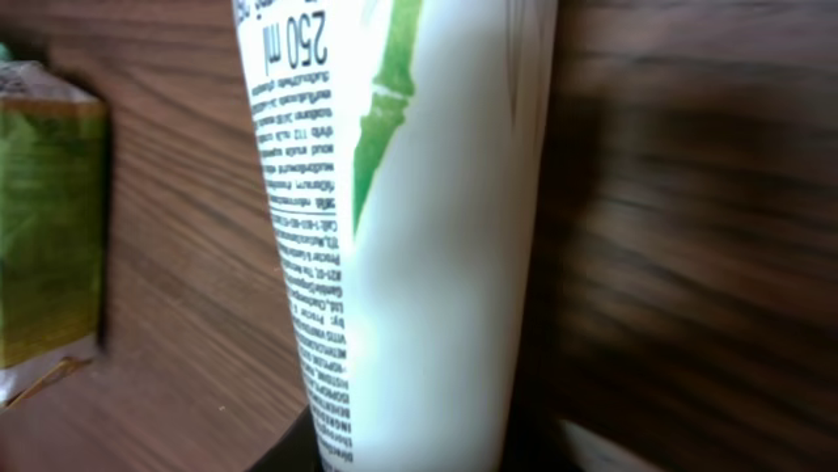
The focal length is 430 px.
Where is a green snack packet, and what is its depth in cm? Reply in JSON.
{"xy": [50, 113], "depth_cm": 15.3}
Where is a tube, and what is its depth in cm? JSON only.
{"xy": [400, 84], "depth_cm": 5.0}
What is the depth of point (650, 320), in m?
0.083
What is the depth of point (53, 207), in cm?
16.4
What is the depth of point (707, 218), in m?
0.075
